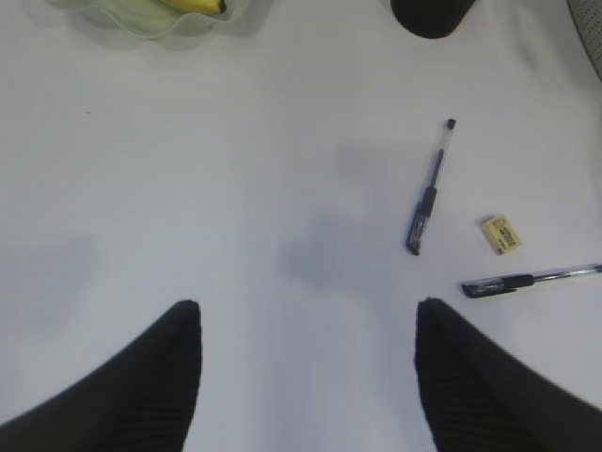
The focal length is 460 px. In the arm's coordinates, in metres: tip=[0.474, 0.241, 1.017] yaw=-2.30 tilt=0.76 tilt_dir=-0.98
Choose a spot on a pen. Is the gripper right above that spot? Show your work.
Pen: at (423, 212)
Where the gripper would land: (231, 365)
Error right in the image ≈ 0.163 m
Error up in the image ≈ 0.132 m
Image right, in the arm's axes = (cos(yaw), sin(yaw)) = (cos(-2.30), sin(-2.30)) = (-0.666, -0.746)
Image up, in the arm's axes = (-sin(yaw), cos(yaw)) = (0.746, -0.666)
Move = error right × image right + error up × image up = 0.163 × (-0.666, -0.746) + 0.132 × (0.746, -0.666) = (-0.010, -0.210) m
New position = tip + move = (0.474, 0.241) + (-0.010, -0.210) = (0.464, 0.031) m
Distance to move = √((-0.010)² + (-0.210)²) = 0.210 m
Lined up (within 0.02 m)? 0.210 ≥ 0.02, so no
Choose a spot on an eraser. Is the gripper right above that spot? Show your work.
Eraser: at (500, 234)
Where the gripper would land: (231, 365)
Error right in the image ≈ 0.235 m
Error up in the image ≈ 0.116 m
Image right, in the arm's axes = (cos(yaw), sin(yaw)) = (cos(-2.30), sin(-2.30)) = (-0.666, -0.746)
Image up, in the arm's axes = (-sin(yaw), cos(yaw)) = (0.746, -0.666)
Move = error right × image right + error up × image up = 0.235 × (-0.666, -0.746) + 0.116 × (0.746, -0.666) = (-0.070, -0.253) m
New position = tip + move = (0.474, 0.241) + (-0.070, -0.253) = (0.404, -0.012) m
Distance to move = √((-0.070)² + (-0.253)²) = 0.263 m
Lined up (within 0.02 m)? 0.263 ≥ 0.02, so no
